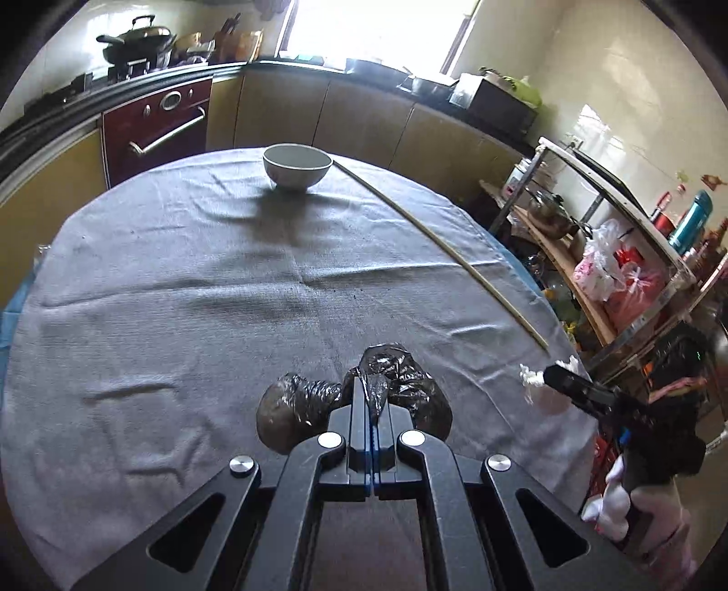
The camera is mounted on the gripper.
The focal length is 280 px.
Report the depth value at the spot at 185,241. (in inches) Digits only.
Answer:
11.2
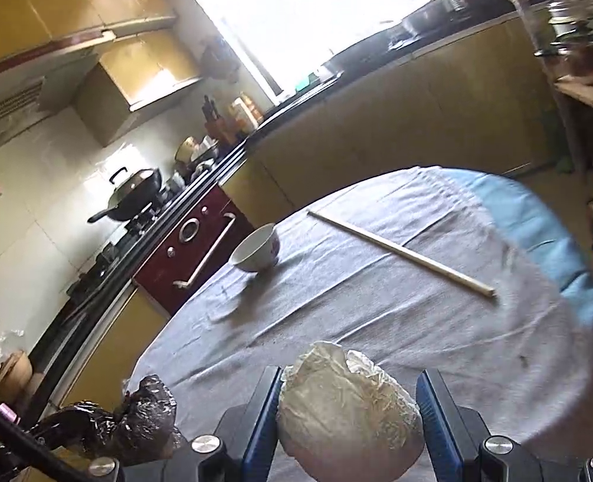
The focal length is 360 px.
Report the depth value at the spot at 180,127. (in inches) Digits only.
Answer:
87.7
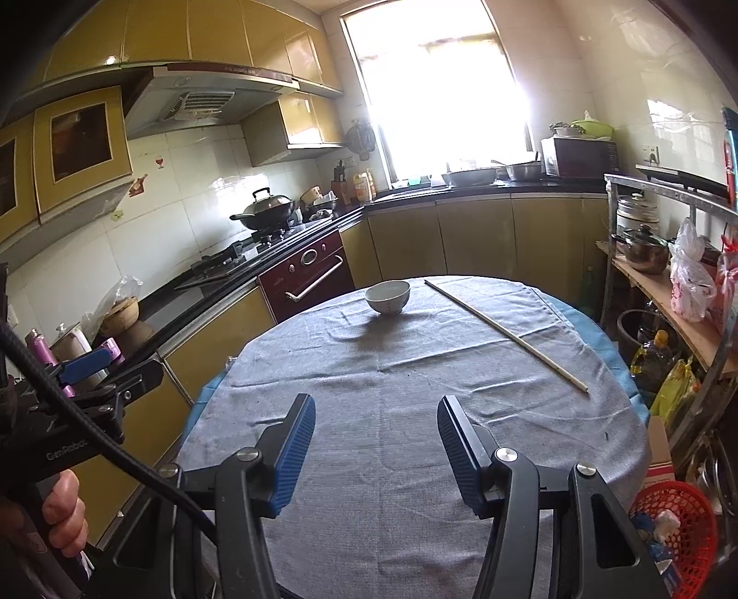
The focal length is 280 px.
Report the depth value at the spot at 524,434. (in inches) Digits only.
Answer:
12.5
